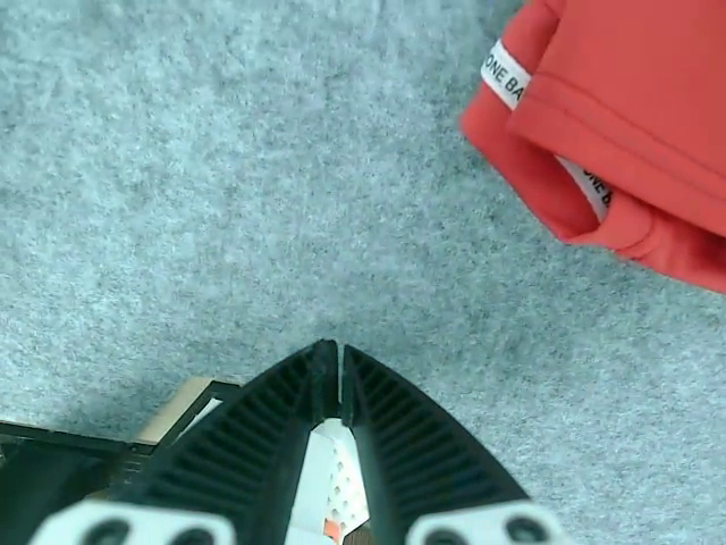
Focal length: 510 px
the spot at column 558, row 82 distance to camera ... 0.131 metres
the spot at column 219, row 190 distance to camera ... 0.198 metres
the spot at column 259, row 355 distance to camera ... 0.235 metres
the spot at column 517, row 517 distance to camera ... 0.076 metres
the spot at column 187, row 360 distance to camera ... 0.240 metres
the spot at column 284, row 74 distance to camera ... 0.177 metres
